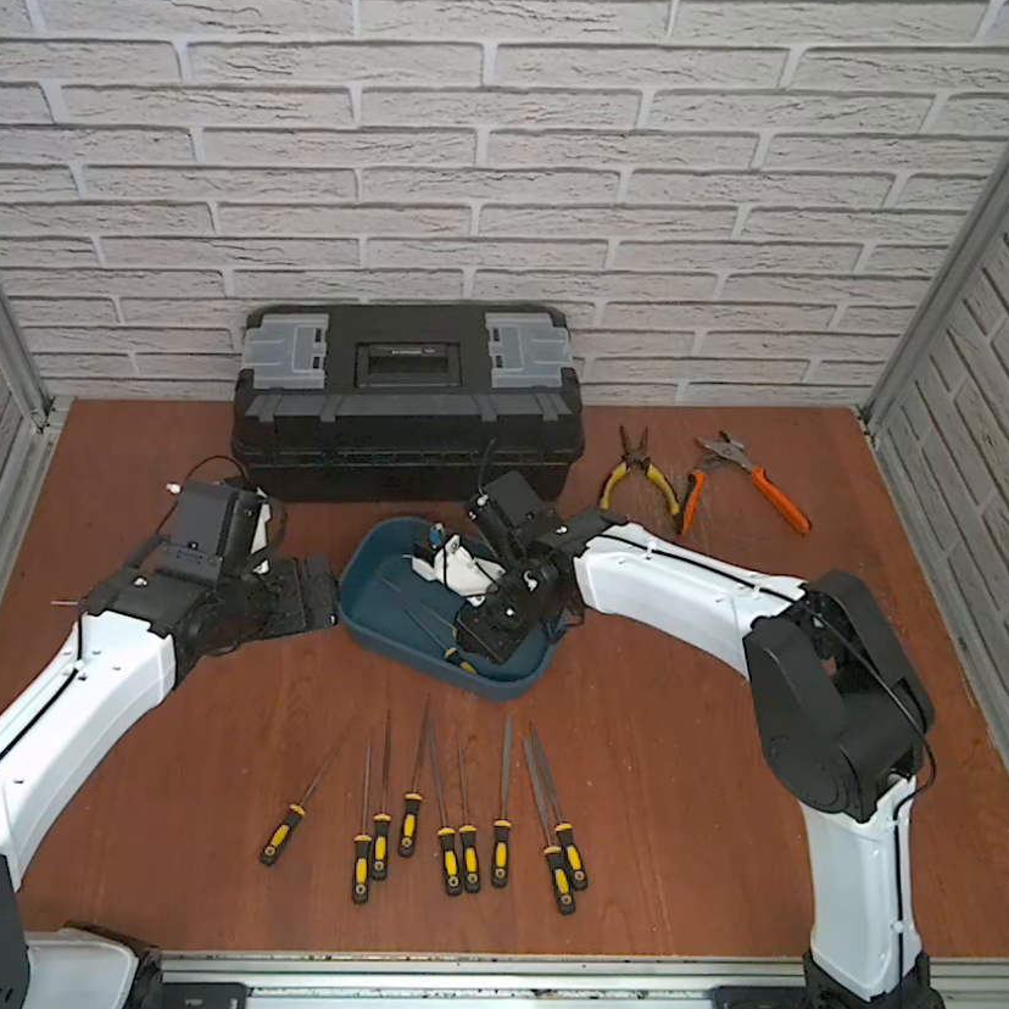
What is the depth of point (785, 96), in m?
0.930
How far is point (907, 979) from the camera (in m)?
0.648
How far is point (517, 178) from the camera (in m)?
1.009
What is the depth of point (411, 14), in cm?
86.6
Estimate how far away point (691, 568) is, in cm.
63.2
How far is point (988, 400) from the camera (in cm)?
104.0
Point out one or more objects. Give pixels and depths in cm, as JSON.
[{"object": "file tool five", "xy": [451, 854], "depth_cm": 84.2}, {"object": "file tool three", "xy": [382, 821], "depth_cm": 86.2}, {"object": "file tool six", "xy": [468, 880], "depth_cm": 82.4}, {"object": "file tool two", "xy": [363, 843], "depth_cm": 85.2}, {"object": "file tool one", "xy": [273, 851], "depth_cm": 84.6}, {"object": "file tool four", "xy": [414, 797], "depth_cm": 88.0}]
